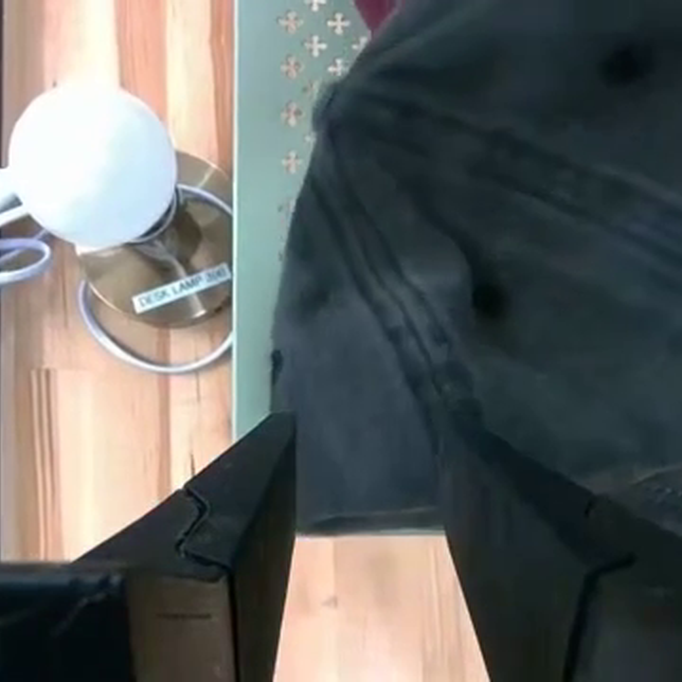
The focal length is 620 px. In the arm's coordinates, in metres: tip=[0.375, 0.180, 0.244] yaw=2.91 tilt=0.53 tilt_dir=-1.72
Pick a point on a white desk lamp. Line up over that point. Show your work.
White desk lamp: pixel (99, 171)
Where the gripper would land: (366, 453)
Offset right in the picture ≈ -0.090 m
Offset up in the picture ≈ 0.097 m
Picture right, in the arm's axes = (cos(yaw), sin(yaw)) = (cos(2.91), sin(2.91)) = (-0.973, 0.230)
Picture up, in the arm's axes = (-sin(yaw), cos(yaw)) = (-0.230, -0.973)
Move = offset right × picture right + offset up × picture up = -0.090 × (-0.973, 0.230) + 0.097 × (-0.230, -0.973) = (0.065, -0.115) m
Goal = tip + move = (0.375, 0.180) + (0.065, -0.115) = (0.440, 0.065) m
Length of the move = √(0.065² + (-0.115)²) = 0.132 m
Already lined up (within 0.02 m)? 0.132 ≥ 0.02, so no
